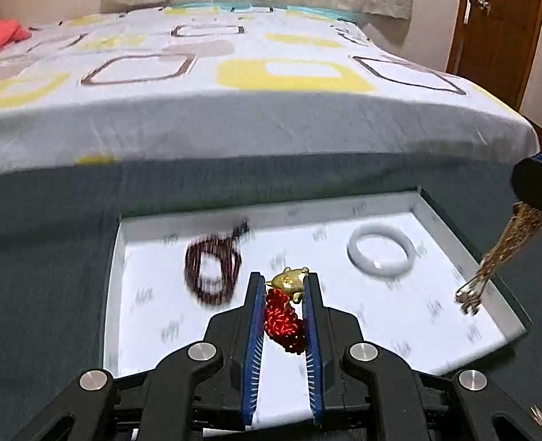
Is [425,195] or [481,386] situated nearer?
[481,386]

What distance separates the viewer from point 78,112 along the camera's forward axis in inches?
18.30

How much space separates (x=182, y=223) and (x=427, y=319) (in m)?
0.240

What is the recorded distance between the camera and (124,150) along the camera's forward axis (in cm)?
48.8

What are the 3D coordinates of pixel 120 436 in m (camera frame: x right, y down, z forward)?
(-0.034, 0.049, 0.064)

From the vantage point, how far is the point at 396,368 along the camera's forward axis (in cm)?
7.2

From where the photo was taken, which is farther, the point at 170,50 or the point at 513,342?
the point at 170,50

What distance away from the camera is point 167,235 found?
334 mm

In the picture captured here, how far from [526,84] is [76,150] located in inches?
112.37

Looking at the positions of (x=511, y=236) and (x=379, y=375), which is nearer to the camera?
(x=379, y=375)

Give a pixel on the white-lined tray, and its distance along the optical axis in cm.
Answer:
(418,286), 30.5 cm

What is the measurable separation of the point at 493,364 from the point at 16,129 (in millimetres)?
697

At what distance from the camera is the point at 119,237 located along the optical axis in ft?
0.999

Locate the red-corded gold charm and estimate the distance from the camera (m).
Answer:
(285, 315), 0.119 m

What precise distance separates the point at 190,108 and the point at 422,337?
416 millimetres

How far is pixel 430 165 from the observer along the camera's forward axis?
20.20 inches

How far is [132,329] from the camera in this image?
10.09 inches

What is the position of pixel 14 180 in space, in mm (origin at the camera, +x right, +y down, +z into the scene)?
(-394, -53, 432)

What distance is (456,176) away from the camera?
0.491 m
